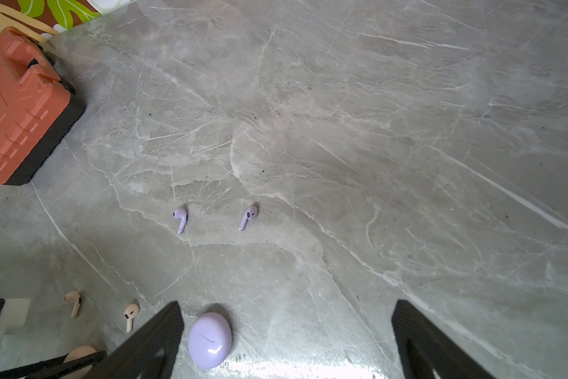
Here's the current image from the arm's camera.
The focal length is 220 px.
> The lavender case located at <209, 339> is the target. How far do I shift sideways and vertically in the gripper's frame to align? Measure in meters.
left 0.079 m / down 0.148 m
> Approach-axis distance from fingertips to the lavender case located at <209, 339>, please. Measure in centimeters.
approximately 7.8 cm
